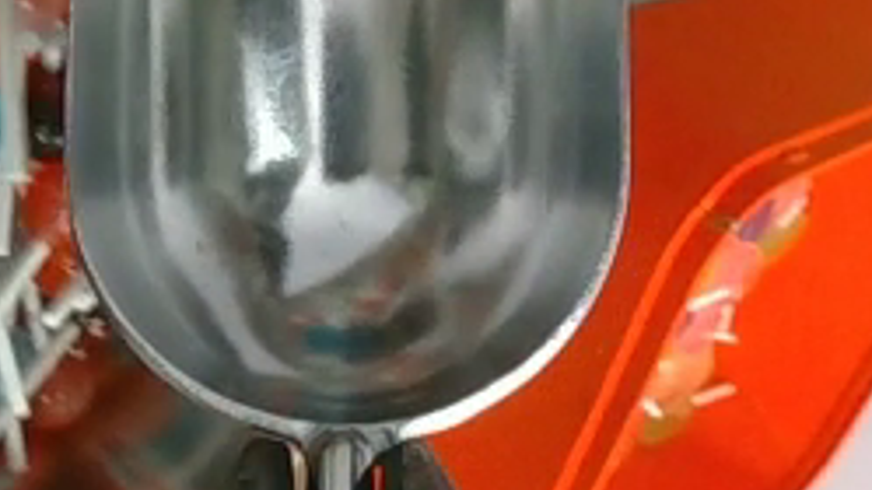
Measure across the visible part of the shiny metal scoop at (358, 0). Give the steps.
Real size ≈ 5.6 cm
Opposite edges: (75, 0), (625, 0)
Size in pixels = 625 - 75 = 550 px
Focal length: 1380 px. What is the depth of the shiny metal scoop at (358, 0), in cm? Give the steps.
Distance = focal length × real size / size in pixels = 1380 × 5.6 / 550 = 14.1 cm
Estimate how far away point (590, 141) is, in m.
0.140
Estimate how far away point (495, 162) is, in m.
0.140
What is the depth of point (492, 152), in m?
0.140
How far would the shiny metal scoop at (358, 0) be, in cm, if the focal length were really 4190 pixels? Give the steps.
Distance = focal length × real size / size in pixels = 4190 × 5.6 / 550 = 42.7 cm
